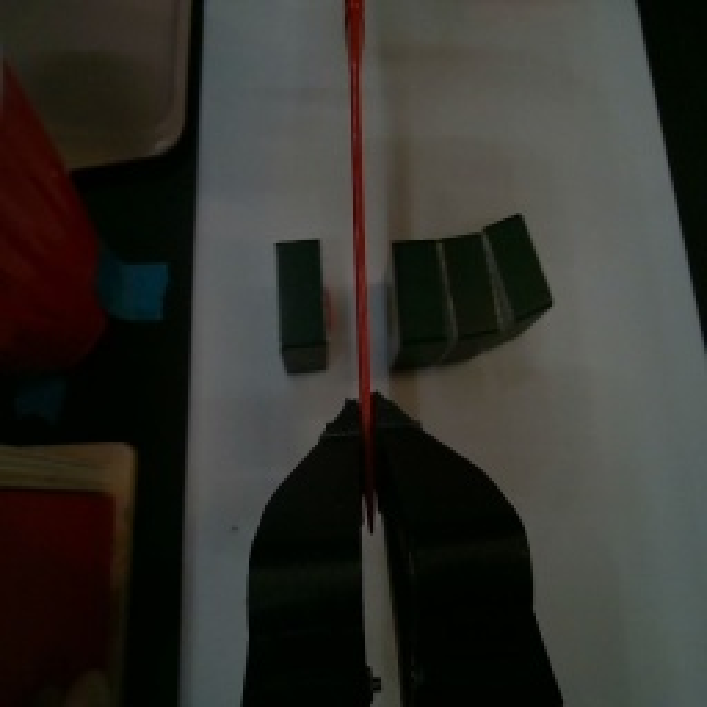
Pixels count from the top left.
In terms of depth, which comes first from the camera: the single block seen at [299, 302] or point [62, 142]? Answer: single block seen at [299, 302]
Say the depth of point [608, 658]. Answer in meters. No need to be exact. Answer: 0.19
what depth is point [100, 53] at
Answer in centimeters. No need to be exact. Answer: 23
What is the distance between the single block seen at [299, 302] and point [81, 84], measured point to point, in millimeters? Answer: 162
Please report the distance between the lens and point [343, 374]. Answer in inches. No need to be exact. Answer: 8
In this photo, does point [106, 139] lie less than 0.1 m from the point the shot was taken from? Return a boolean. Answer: False
